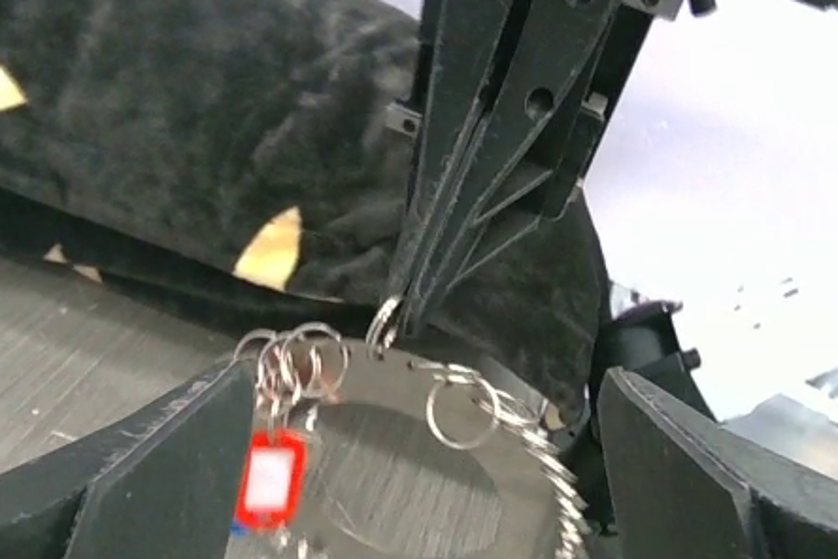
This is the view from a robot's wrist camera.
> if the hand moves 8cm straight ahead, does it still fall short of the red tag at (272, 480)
no
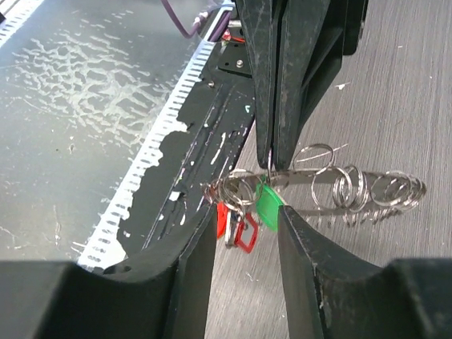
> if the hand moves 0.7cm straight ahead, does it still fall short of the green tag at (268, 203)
yes
